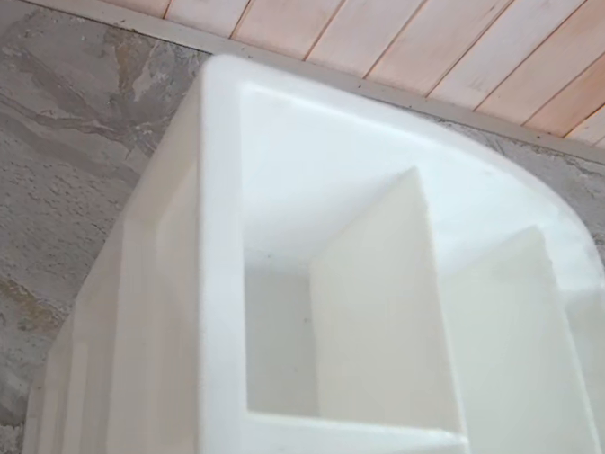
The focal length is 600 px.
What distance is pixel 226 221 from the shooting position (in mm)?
114

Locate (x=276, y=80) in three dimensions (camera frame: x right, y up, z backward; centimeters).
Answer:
(-0.7, 3.3, -14.7)

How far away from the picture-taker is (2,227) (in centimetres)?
34.7

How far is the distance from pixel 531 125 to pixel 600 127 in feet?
0.270

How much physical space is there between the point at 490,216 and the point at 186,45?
1.196 feet

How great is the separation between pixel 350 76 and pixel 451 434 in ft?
1.571

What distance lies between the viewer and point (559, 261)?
0.694 ft

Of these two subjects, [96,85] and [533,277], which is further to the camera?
[96,85]

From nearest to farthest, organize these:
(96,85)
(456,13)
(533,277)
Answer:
(533,277)
(96,85)
(456,13)

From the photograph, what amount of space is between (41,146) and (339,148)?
0.283m

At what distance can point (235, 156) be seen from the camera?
0.405 ft

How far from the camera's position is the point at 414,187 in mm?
180

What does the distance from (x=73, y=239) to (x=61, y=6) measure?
18.7 centimetres

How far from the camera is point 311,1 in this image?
1.712 feet

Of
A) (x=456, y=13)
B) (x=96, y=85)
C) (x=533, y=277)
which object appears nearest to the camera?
(x=533, y=277)

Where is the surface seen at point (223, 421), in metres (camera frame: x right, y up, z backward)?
(-0.013, -0.029, -0.095)

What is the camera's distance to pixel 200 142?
124 millimetres

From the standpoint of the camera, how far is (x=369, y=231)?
19.2 centimetres

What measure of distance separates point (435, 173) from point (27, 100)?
12.33 inches

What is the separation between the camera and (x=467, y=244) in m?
0.211

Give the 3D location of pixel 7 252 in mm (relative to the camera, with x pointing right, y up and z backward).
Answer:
(-178, -15, -344)

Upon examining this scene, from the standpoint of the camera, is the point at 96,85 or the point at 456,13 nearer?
the point at 96,85
